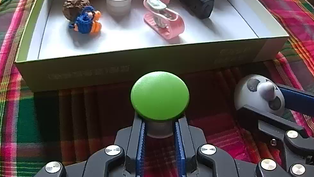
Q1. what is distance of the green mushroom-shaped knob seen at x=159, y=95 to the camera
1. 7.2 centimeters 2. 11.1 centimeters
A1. 2

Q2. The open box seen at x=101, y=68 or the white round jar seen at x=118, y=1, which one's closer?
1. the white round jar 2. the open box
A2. 2

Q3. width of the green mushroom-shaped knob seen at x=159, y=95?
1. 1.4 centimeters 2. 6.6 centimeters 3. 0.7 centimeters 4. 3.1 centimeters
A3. 4

